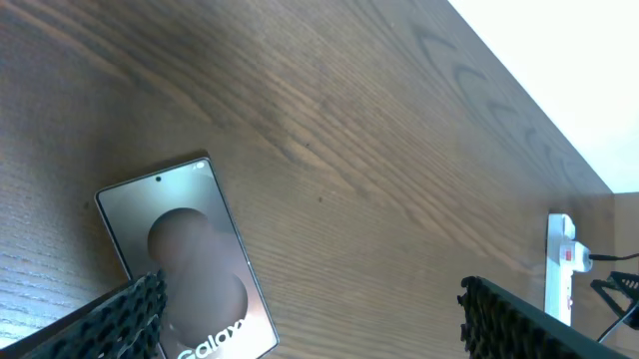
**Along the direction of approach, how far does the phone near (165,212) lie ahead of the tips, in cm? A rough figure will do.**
Around 12 cm.

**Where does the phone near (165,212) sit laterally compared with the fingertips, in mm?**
Left: 108 mm.

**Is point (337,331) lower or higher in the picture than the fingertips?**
Lower.

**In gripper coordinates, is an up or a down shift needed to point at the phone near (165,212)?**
Down.

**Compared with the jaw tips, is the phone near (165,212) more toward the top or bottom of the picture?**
Top.

